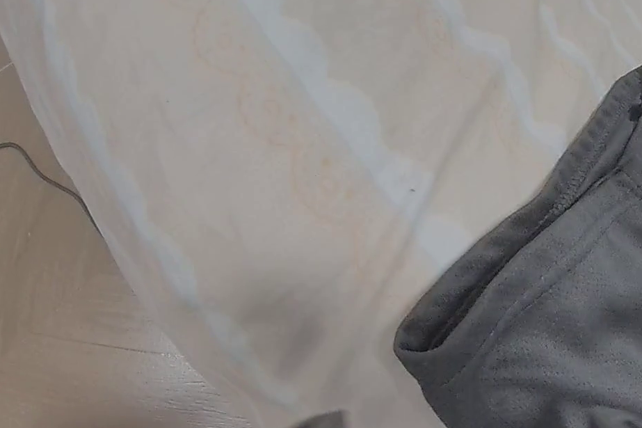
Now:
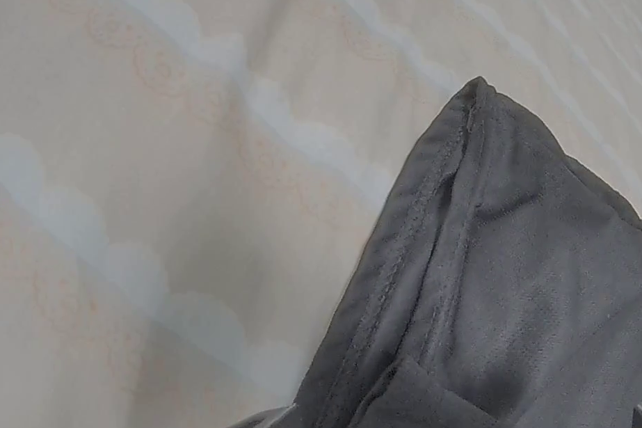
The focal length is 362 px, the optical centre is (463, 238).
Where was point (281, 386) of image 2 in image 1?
[549, 151]
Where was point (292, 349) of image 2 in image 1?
[557, 136]
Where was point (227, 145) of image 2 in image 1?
[530, 23]
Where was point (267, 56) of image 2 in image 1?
out of view
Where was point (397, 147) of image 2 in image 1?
[608, 77]
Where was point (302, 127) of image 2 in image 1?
[563, 39]
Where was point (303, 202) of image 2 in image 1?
[565, 72]
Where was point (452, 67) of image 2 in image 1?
[632, 55]
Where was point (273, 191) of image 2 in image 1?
[551, 57]
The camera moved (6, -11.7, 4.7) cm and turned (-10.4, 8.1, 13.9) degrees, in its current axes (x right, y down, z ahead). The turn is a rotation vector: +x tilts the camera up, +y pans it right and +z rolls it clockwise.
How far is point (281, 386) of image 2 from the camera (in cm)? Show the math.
Same point in image 1: (549, 151)
Lens distortion: too large to triangulate
Depth by eye ≈ 10.2 cm
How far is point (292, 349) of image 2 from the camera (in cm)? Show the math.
Same point in image 1: (557, 136)
Lens distortion: too large to triangulate
Depth by eye ≈ 10.7 cm
